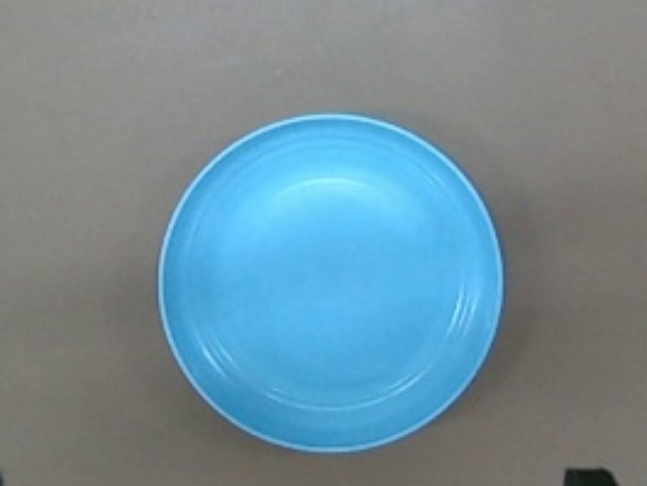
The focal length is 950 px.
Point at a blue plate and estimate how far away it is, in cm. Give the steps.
Location: (330, 262)
Edge pixels: (159, 283), (501, 283)
Size in pixels = 501 − 159 = 342 px
Real size ≈ 19.8 cm
Distance = focal length × real size / size in pixels = 950 × 19.8 / 342 = 55.0 cm
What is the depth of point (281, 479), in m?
0.574
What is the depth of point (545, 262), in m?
0.570
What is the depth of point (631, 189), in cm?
56.8
